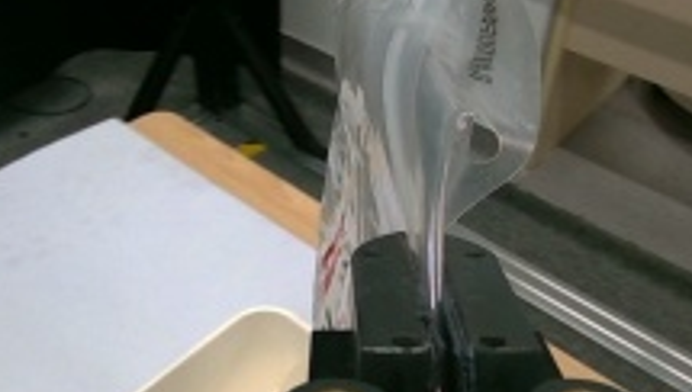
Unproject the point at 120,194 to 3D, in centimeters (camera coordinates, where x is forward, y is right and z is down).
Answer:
(64.0, -20.5, -0.1)

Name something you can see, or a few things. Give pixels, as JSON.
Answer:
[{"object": "clear film", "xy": [432, 69]}]

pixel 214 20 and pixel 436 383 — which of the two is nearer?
pixel 436 383

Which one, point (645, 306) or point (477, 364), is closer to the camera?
point (477, 364)

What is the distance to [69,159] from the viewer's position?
26.77 inches

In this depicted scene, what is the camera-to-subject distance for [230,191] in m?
0.672

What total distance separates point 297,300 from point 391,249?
1.452 feet

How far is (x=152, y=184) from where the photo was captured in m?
0.652

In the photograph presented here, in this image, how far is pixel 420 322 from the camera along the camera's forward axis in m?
0.084

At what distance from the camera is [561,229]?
4.980 ft

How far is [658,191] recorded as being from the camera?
1.621 m

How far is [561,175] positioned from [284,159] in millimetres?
661

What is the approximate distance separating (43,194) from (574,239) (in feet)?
3.802

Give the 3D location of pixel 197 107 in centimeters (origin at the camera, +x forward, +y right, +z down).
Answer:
(184.2, -38.3, -22.7)

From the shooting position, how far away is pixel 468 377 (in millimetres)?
77

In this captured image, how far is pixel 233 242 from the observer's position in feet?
1.951

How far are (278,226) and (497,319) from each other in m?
0.533

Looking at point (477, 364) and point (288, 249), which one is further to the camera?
point (288, 249)
